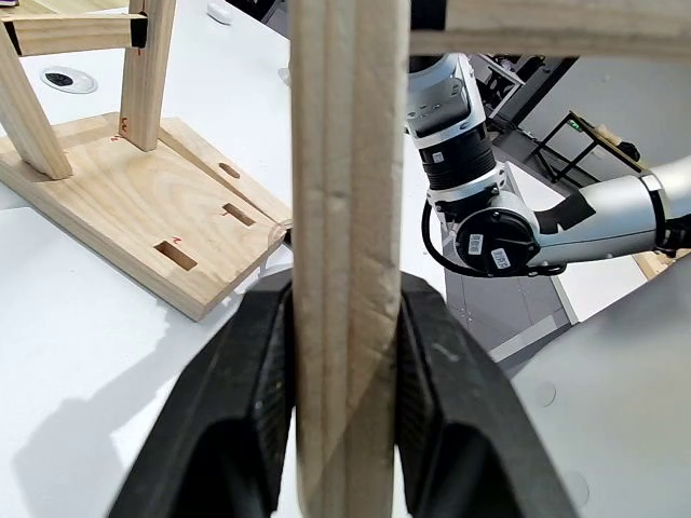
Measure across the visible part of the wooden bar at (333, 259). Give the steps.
Real size ≈ 2.1 cm
Opposite edges: (295, 259), (398, 259)
Size in the image = 398 - 295 = 103 px
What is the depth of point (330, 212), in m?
0.065
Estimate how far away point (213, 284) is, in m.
0.284
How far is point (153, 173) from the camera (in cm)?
33.2
